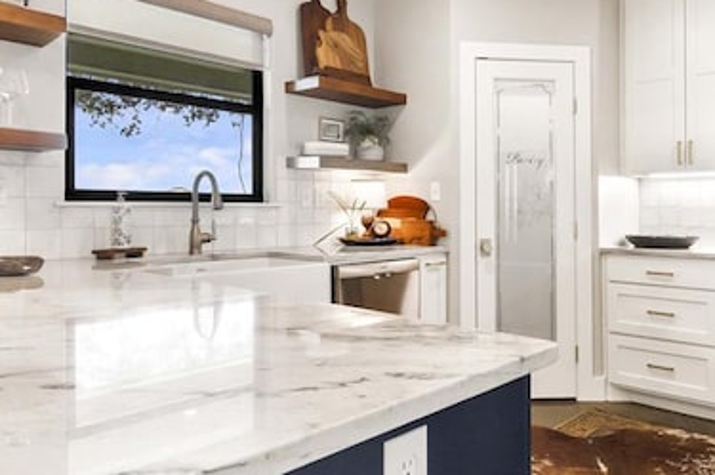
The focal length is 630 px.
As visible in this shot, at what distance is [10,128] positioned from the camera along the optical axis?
2547 millimetres

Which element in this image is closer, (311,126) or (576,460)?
(576,460)

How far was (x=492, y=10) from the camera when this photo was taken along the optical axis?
12.1 feet

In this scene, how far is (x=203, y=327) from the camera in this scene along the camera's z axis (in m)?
1.14

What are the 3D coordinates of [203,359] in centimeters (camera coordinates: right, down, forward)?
(-21, 16, 90)

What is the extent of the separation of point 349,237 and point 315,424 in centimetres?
296

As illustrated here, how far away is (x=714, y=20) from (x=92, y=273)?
3.49 meters

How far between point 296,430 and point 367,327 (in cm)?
53

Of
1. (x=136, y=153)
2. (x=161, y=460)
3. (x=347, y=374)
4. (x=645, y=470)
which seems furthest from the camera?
(x=136, y=153)

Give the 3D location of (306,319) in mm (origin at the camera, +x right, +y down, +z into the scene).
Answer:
(-93, 153, 1224)

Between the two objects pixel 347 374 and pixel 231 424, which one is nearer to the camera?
pixel 231 424

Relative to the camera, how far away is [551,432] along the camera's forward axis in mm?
3224

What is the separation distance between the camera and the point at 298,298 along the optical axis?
2917 millimetres

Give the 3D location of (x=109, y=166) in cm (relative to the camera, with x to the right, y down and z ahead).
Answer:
(-116, -34, 313)

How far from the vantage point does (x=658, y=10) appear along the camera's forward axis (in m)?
3.66

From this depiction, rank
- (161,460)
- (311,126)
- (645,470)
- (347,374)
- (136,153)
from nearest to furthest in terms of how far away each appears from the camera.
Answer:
(161,460), (347,374), (645,470), (136,153), (311,126)

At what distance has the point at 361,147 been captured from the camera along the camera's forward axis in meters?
3.97

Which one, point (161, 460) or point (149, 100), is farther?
point (149, 100)

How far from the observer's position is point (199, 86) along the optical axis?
11.2ft

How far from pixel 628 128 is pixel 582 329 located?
1.31m

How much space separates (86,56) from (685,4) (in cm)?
331

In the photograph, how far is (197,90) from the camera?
3416 mm

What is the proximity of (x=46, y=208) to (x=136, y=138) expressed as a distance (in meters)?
0.58
